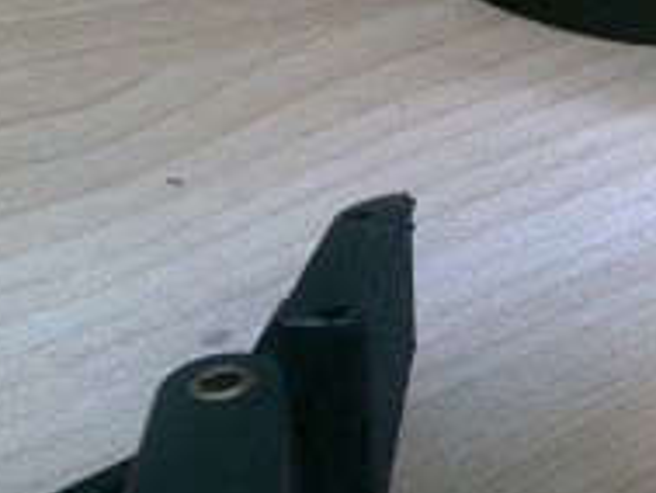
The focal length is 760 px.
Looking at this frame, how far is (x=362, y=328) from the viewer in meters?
0.074

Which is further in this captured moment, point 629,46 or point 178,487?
point 629,46

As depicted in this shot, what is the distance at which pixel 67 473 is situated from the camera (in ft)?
0.387

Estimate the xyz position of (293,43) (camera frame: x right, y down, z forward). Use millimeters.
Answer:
(-6, -41, 154)

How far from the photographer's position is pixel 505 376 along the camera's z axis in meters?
0.119

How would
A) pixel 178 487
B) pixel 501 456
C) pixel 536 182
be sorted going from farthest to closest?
pixel 536 182 → pixel 501 456 → pixel 178 487

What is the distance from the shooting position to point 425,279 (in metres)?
0.128

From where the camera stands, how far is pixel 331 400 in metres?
0.075

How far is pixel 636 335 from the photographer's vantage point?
0.397ft

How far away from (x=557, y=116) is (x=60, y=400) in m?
0.099

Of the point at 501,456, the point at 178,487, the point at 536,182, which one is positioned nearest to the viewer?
the point at 178,487

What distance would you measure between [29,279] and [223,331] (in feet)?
0.106

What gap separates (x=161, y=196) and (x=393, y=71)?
5.0 centimetres

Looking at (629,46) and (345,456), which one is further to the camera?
(629,46)

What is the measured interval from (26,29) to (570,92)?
0.107 metres

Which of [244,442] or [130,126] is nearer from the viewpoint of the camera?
[244,442]

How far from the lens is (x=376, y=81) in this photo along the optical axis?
0.489 feet

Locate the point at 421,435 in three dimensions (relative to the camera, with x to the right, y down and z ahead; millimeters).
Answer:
(15, 29, 116)

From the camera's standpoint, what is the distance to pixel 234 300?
0.423 ft

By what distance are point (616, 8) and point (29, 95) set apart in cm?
11.3

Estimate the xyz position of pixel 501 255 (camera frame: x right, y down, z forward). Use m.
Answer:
(0.031, 0.002, 0.130)

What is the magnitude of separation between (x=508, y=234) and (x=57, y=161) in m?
0.080

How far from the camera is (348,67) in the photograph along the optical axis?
0.151m
